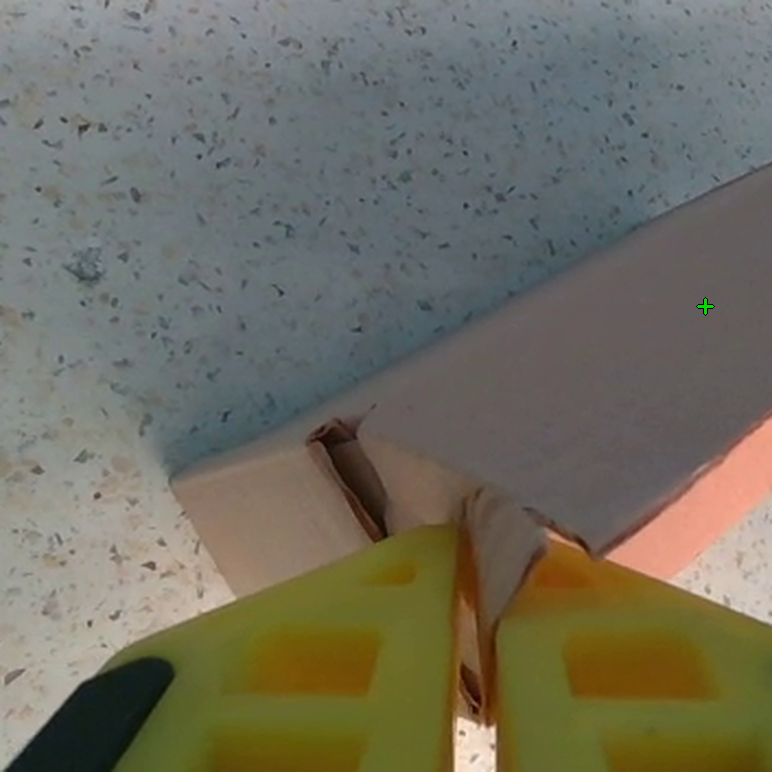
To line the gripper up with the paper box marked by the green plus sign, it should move 3.1cm to the right and 1.5cm up.
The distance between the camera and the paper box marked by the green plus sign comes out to 11.6cm.
